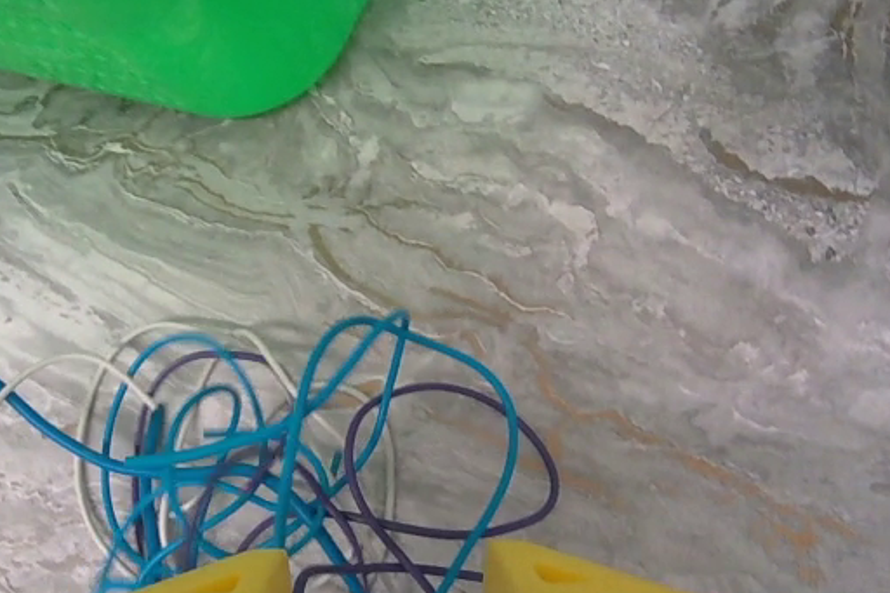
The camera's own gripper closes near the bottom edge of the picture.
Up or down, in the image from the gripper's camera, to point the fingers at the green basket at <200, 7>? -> Should be up.
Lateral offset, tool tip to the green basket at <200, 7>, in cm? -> For the green basket at <200, 7>: 4.0 cm to the left.
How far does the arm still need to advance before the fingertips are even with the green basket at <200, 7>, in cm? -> The green basket at <200, 7> is 9.3 cm ahead.
